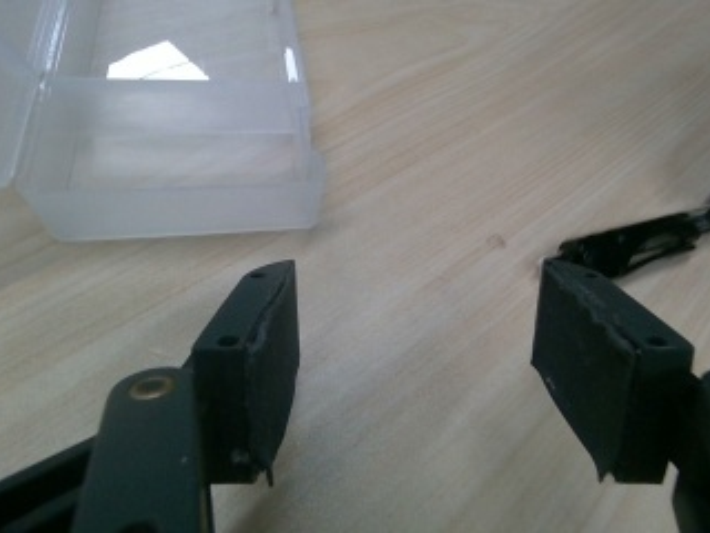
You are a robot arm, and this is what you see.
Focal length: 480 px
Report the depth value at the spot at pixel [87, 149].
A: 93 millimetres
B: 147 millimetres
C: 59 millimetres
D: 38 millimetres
B: 147 millimetres
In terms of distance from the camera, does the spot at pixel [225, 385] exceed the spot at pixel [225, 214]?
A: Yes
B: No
B: No
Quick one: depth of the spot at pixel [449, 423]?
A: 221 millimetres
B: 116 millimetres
B: 116 millimetres
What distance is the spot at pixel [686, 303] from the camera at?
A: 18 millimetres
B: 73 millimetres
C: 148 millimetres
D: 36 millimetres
C: 148 millimetres
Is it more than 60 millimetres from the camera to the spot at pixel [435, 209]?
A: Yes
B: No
A: Yes
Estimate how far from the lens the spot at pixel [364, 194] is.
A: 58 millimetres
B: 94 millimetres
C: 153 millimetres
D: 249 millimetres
C: 153 millimetres
